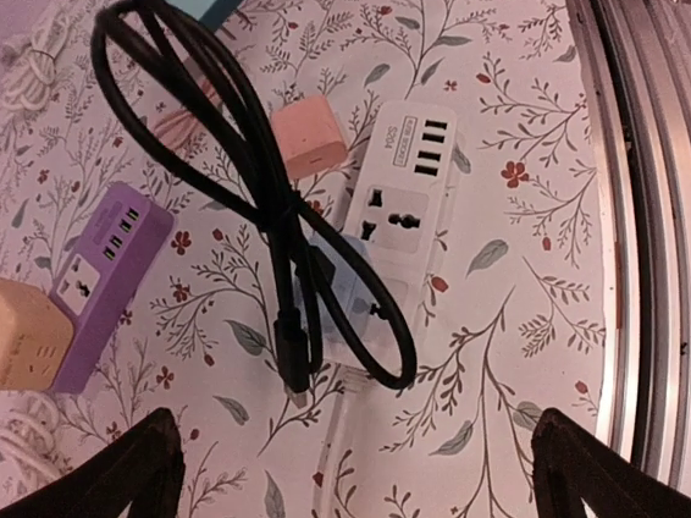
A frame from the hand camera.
Sorting by position in the frame with the lowest in the image listed first, which of the pink cube seen at 310,139 or the pale blue adapter comes first?
Answer: The pale blue adapter
A mislabeled point sits on the purple strip seen at 105,281 although it was supposed to mark the pale blue adapter. Is the mistake an offset to the right or left?
Answer: Left
Drawing a vertical line through the pale blue adapter, how many of the purple strip seen at 105,281 and the pale blue adapter lie strictly to its left in the picture: none or one?
Answer: One
To give the tan cube seen at 11,331 more sideways clearance from the pink cube seen at 310,139, which way should the tan cube seen at 11,331 be slid in the image, left or right?
Answer: Left
With columns numbered from the right edge, is the column shift that would bring the tan cube seen at 11,331 to the centre positive or negative?
Answer: Negative
